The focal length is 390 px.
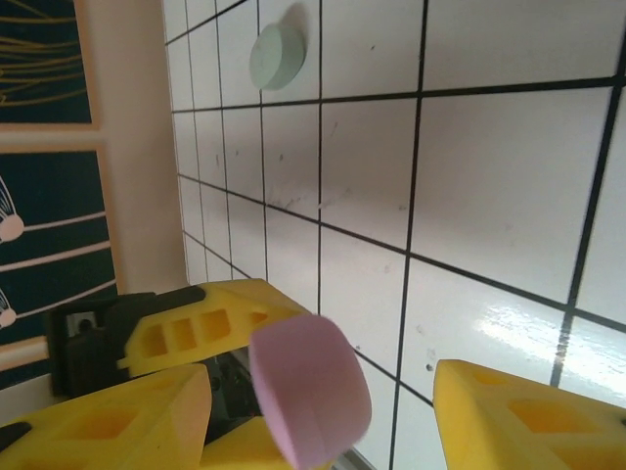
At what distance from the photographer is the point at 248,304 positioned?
0.427 ft

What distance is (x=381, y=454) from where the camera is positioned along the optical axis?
1.046 ft

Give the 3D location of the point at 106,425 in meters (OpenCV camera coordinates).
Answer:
(-0.039, 0.035, 0.072)

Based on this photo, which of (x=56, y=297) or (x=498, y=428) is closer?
(x=498, y=428)

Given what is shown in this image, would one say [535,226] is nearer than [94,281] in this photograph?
Yes

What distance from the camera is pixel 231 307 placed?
131 mm

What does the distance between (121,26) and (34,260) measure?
40.8 cm

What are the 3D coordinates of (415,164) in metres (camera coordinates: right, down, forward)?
(0.064, -0.047, 0.241)

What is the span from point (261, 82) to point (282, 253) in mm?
164

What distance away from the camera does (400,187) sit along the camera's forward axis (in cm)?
25.4

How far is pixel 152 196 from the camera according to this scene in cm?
70.7

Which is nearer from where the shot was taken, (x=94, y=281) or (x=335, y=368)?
(x=335, y=368)

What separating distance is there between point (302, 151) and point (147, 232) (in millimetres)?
486

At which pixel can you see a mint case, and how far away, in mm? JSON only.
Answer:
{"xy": [279, 54], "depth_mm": 301}

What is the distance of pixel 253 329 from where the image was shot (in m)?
0.128

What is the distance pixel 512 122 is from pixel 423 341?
0.147m

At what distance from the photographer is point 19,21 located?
556mm

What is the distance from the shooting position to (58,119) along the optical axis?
1.989ft
